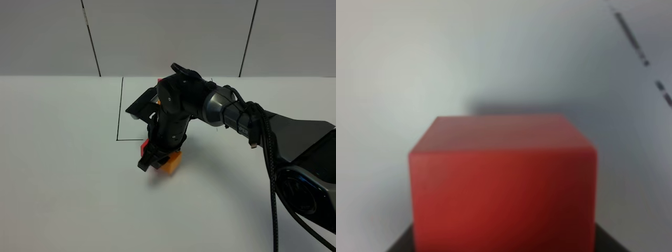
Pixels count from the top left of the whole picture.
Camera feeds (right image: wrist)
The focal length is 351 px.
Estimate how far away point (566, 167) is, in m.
0.08
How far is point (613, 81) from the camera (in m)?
0.14
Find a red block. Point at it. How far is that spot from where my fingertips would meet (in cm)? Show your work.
Where the fingertips would meet: at (497, 227), depth: about 12.0 cm
Red block: at (502, 192), depth: about 8.4 cm
Ahead = object depth - fingertip depth = 8.4 - 12.0 = -3.6 cm
Right of the fingertips: about 0.0 cm
Down from the fingertips: about -1.7 cm
Straight-line distance = sqrt(ahead^2 + right^2 + down^2) = sqrt((-3.6)^2 + 0.0^2 + (-1.7)^2) = 4.0 cm
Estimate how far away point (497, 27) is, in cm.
13.6
